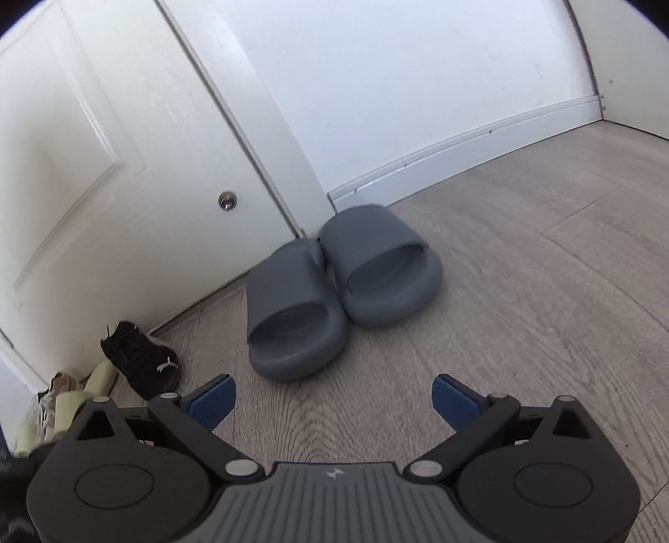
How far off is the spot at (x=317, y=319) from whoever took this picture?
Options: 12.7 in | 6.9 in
12.7 in
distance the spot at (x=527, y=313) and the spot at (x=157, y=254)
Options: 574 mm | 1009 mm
574 mm
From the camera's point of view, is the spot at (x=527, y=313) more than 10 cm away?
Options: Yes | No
Yes
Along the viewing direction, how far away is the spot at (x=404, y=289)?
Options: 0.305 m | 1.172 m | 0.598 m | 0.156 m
0.305 m
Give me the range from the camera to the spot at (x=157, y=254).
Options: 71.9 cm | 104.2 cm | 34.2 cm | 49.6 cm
49.6 cm
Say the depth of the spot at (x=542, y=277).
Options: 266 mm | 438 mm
266 mm
